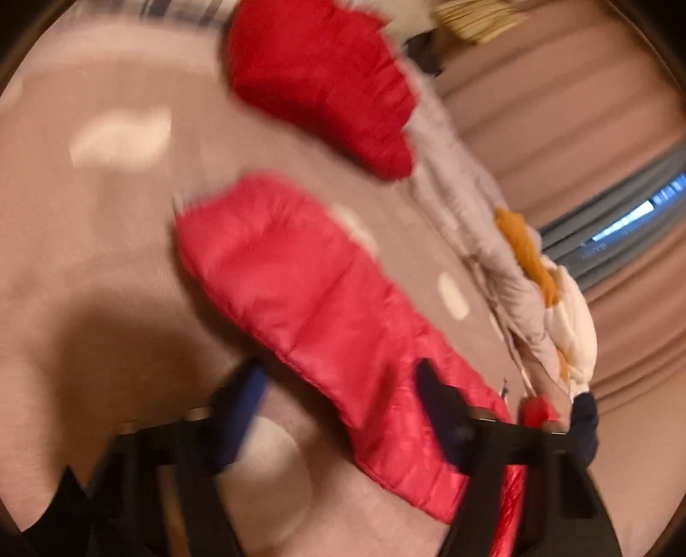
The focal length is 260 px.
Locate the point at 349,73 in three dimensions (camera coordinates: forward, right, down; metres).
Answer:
(0.190, 0.007, -0.216)

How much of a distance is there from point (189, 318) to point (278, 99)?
0.637ft

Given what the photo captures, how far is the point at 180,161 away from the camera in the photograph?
0.367 ft

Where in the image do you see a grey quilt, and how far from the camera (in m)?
(472, 206), 0.477 m

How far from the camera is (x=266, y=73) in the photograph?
0.498 feet

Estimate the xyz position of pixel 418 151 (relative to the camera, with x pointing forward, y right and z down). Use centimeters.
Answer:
(47.1, 15.7, -29.5)

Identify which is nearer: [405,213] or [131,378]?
[131,378]

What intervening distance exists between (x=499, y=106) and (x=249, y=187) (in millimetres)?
1382

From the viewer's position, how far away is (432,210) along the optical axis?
1.225 feet

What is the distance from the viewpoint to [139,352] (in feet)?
0.238

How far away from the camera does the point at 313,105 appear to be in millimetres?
183

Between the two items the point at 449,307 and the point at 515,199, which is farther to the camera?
the point at 515,199

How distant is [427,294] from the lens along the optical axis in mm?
248

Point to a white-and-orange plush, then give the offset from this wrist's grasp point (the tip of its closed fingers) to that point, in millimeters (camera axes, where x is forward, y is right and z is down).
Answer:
(558, 300), offset (395, 567, -21)

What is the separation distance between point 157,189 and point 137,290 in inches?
2.11

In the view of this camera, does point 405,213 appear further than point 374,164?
Yes

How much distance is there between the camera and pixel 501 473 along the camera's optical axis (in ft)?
0.156

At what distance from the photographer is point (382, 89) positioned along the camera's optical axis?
259 millimetres

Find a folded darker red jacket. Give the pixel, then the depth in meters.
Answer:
[326,77], 0.168 meters

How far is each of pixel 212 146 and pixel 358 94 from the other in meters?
0.154
